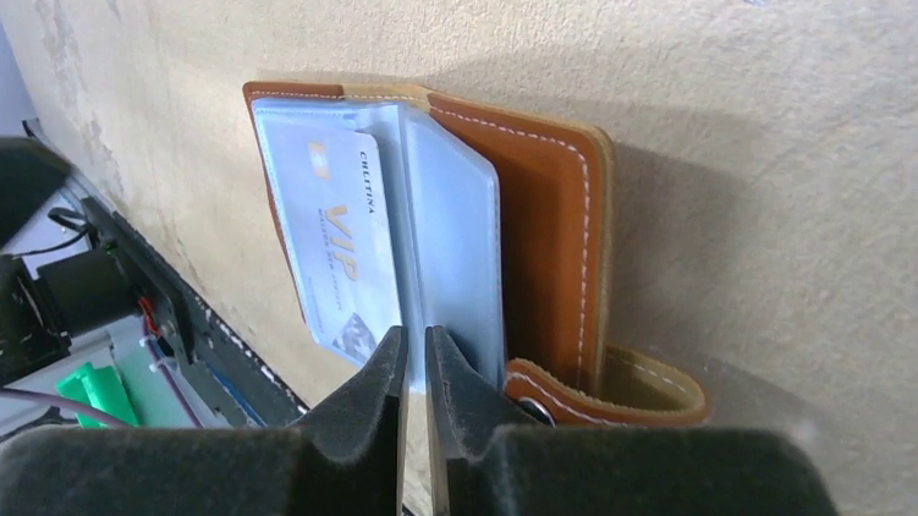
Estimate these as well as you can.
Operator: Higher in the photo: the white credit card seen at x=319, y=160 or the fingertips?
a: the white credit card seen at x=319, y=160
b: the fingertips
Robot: a
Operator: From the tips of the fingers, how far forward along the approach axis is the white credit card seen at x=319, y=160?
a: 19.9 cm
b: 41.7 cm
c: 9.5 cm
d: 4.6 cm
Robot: d
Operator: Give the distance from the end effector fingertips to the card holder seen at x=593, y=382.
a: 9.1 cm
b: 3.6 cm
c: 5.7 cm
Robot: c
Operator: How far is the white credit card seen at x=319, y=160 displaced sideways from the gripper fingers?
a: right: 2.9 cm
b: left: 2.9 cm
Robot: b
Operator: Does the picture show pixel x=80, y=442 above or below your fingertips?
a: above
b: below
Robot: b
